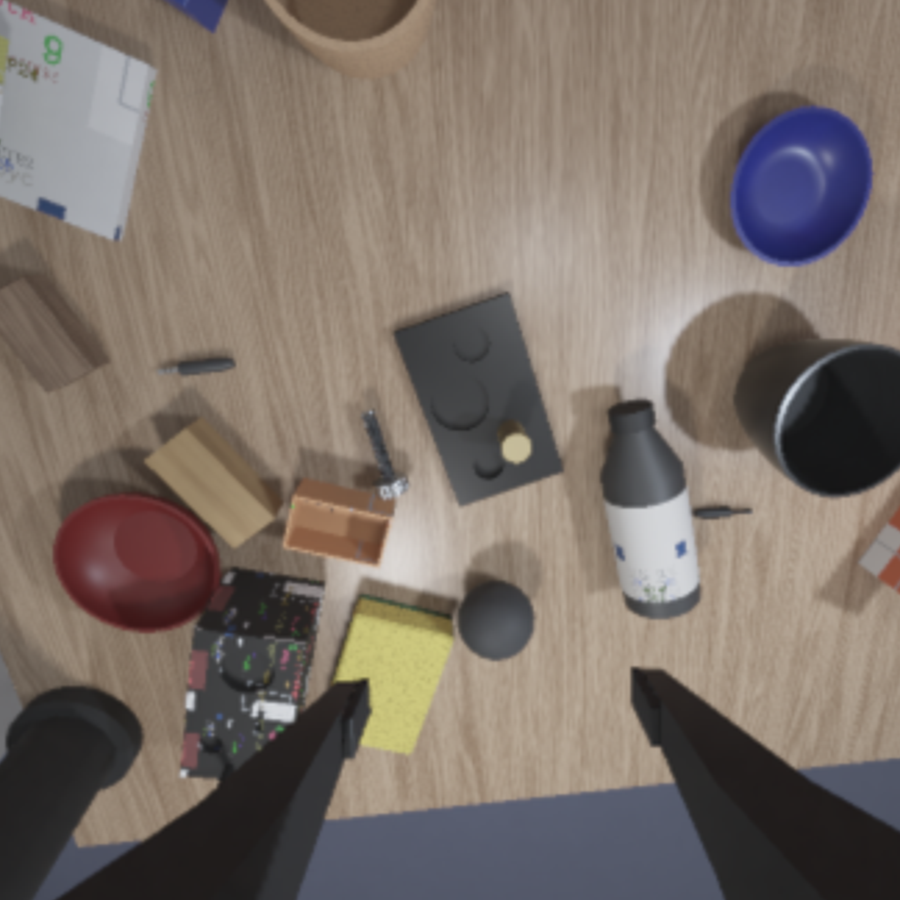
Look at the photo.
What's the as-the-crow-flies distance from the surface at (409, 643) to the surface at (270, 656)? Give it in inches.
3.9 inches

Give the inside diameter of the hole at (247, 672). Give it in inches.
1.3 inches

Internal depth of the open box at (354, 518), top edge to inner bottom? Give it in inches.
1.2 inches

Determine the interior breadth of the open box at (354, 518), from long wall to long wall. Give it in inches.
1.4 inches

